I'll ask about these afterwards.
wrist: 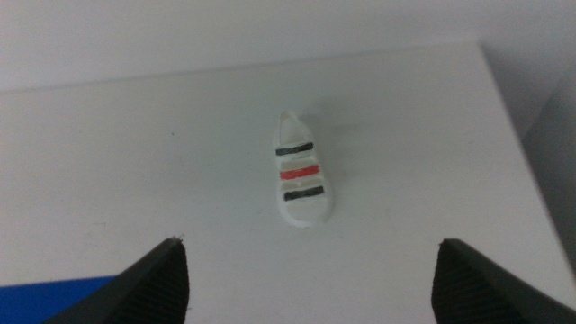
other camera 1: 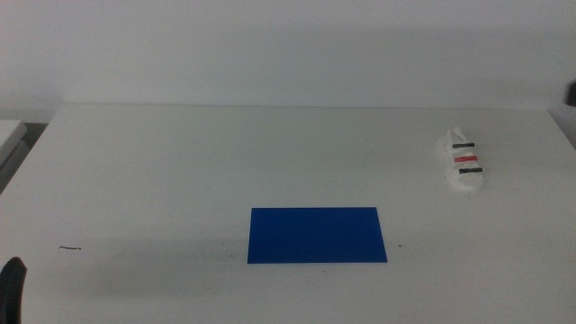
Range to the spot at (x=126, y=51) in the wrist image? About 51.8 cm.
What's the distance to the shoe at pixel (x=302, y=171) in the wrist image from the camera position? It's 43.1 cm away.
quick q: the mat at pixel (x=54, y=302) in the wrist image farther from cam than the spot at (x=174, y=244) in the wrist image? yes
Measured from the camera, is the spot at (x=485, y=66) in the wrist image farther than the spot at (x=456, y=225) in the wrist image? yes
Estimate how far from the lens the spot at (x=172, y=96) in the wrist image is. Depth: 53.2 cm.
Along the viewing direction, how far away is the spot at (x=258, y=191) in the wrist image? Its depth is about 44.4 cm.
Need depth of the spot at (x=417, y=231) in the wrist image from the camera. Approximately 40.2 cm.
